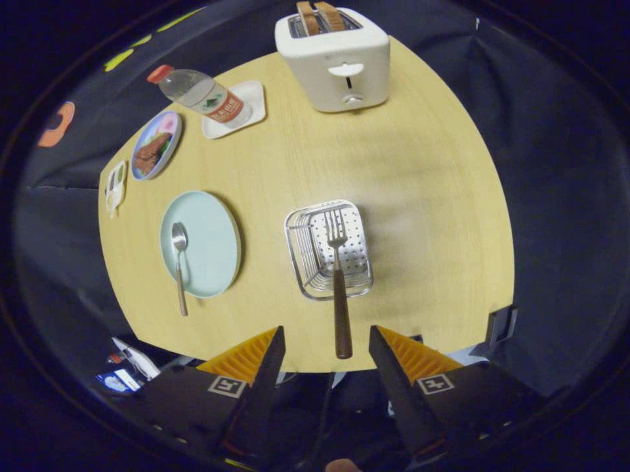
> What's the depth of the desk at <414, 196> in this frame? Report lengths in cm. Tell me briefly.
Close to 26.0 cm.
> What's the length of the vector from the desk at <414, 196> to the holder at <312, 252>? Report lengths in cm. Tell me briefly.
Around 16.4 cm, point to point.
> depth check: the spoon at <180, 259> beyond the holder at <312, 252>?
Yes.
> Estimate depth: the glazed plate at <210, 216>. Report lengths in cm. Tell me briefly.
Around 33.3 cm.
> In this picture, how far from the camera is the point at <505, 255>? Report lengths in cm. Tell me briefly.
Somewhere near 22.2 cm.
> Camera-to-point at <375, 151> range? Report lengths in cm. Tell me briefly.
Maybe 27.0 cm.
> How far is the glazed plate at <210, 216> to the spoon at <180, 259>? Report lengths in cm. Tell me briefly.
Close to 13.2 cm.
